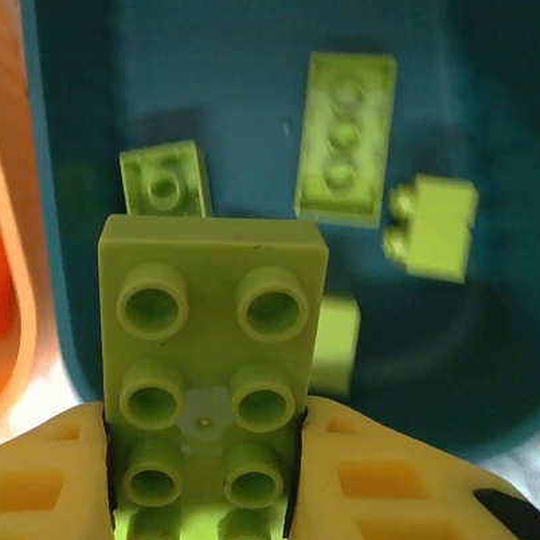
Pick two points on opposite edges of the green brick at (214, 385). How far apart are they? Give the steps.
Actual size ≈ 3.0 cm
Edges: (105, 382), (306, 388)
Size in the image = √((306 - 105)² + (388 - 382)²) = 201 px
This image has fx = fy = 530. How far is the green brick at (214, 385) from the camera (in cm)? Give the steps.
Distance = focal length · actual size / size in the image = 530 · 3.0 / 201 = 7.9 cm
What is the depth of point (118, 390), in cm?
8.0
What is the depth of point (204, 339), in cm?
7.6
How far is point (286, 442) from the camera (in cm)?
7.6
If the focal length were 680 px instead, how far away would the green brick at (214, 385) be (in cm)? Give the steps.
Distance = focal length · actual size / size in the image = 680 · 3.0 / 201 = 10.1 cm
